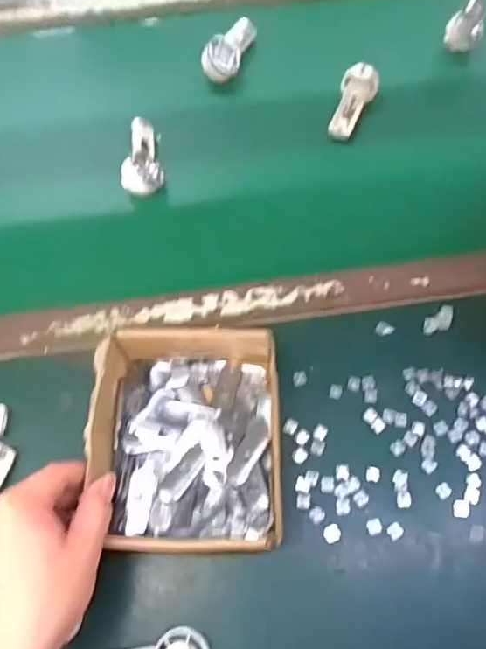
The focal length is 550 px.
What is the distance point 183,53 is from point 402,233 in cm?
33.3

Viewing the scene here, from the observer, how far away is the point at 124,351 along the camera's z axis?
45.0 cm

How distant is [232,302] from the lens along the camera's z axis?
52.0 centimetres

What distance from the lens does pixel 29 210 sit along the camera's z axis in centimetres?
63.5

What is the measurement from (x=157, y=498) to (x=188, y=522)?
0.030 m

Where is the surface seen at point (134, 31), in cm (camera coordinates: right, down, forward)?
(-12.9, -34.4, 69.2)

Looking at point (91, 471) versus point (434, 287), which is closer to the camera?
point (91, 471)

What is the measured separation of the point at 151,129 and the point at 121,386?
0.297m

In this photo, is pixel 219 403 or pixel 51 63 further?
pixel 51 63

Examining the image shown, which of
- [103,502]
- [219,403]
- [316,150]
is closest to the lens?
[103,502]

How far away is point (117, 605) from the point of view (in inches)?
16.00

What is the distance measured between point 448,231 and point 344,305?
0.482 feet

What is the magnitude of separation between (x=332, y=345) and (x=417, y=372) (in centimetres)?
7.7

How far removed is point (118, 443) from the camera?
44.5 centimetres

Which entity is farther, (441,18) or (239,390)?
(441,18)

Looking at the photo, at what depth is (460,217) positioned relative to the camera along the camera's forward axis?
1.862 feet

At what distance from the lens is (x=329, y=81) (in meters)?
0.646

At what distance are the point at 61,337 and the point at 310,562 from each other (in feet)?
0.959

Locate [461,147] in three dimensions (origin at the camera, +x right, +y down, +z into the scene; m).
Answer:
(0.225, -0.180, 0.588)

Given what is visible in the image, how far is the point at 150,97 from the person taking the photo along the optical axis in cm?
66.0

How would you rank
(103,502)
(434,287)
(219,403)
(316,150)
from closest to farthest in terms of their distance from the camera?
(103,502), (219,403), (434,287), (316,150)

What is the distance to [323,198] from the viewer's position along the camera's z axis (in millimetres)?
618

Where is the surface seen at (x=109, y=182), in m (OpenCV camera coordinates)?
(-0.149, -0.157, 0.640)
